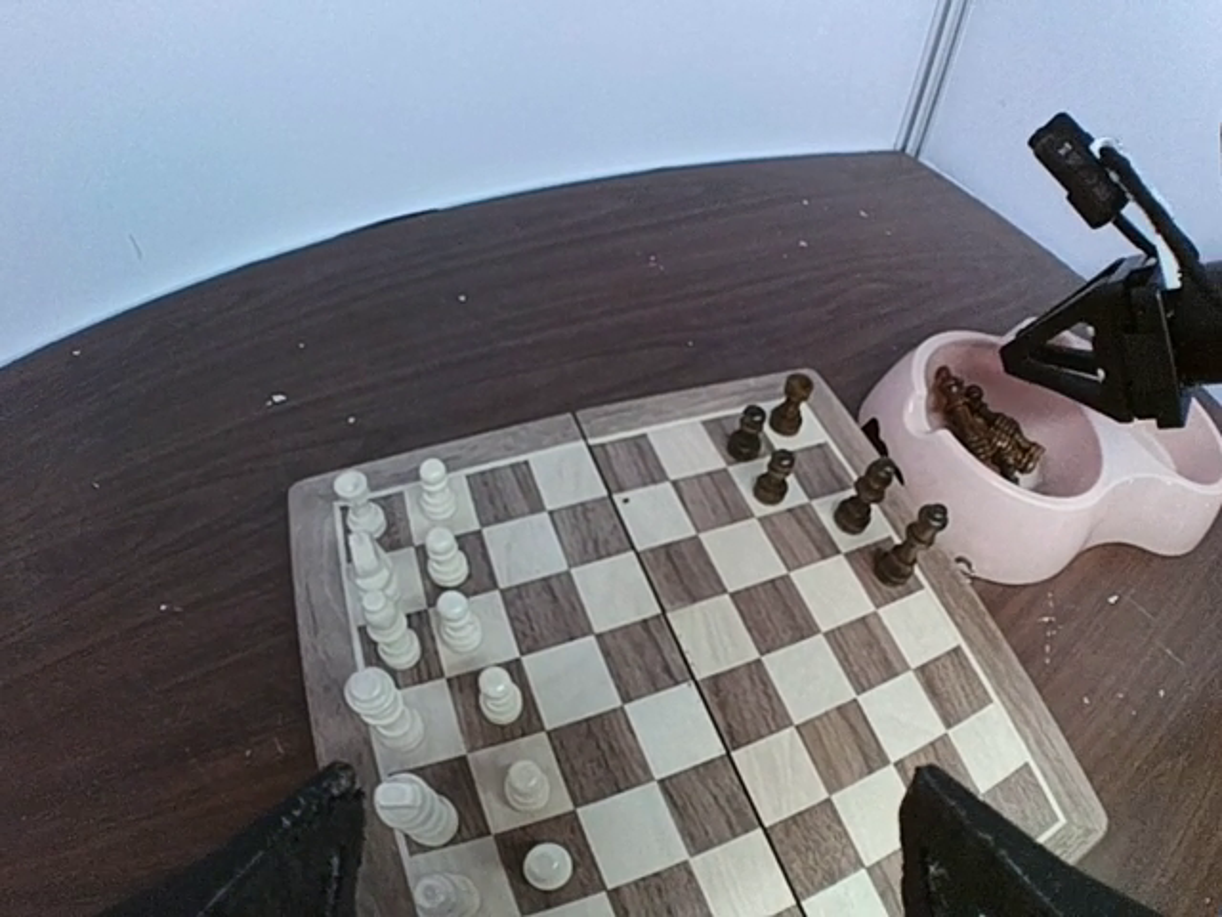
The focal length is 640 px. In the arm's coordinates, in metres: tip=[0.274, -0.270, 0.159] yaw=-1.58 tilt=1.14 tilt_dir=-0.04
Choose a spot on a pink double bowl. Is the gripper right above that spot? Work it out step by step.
Pink double bowl: pixel (1138, 486)
Going straight down, the gripper lands at: (602, 879)
Error right in the picture ~ 0.303 m
Error up in the picture ~ 0.174 m
Picture right, in the arm's axes = (cos(yaw), sin(yaw)) = (cos(-1.58), sin(-1.58)) = (-0.009, -1.000)
Picture up, in the arm's axes = (-sin(yaw), cos(yaw)) = (1.000, -0.009)
Move = error right * picture right + error up * picture up = 0.303 * (-0.009, -1.000) + 0.174 * (1.000, -0.009) = (0.171, -0.305) m
New position = tip + move = (0.274, -0.270) + (0.171, -0.305) = (0.445, -0.575) m
Distance to move = sqrt(0.171**2 + (-0.305)**2) = 0.350 m
Lined up (within 0.02 m)? 0.350 >= 0.02, so no
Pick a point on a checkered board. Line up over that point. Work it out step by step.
Checkered board: pixel (739, 702)
Going straight down, the gripper lands at: (602, 879)
Error right in the picture ~ 0.049 m
Error up in the picture ~ 0.066 m
Picture right, in the arm's axes = (cos(yaw), sin(yaw)) = (cos(-1.58), sin(-1.58)) = (-0.009, -1.000)
Picture up, in the arm's axes = (-sin(yaw), cos(yaw)) = (1.000, -0.009)
Move = error right * picture right + error up * picture up = 0.049 * (-0.009, -1.000) + 0.066 * (1.000, -0.009) = (0.066, -0.050) m
New position = tip + move = (0.274, -0.270) + (0.066, -0.050) = (0.340, -0.320) m
Distance to move = sqrt(0.066**2 + (-0.050)**2) = 0.083 m
Already lined up (within 0.02 m)? 0.083 >= 0.02, so no
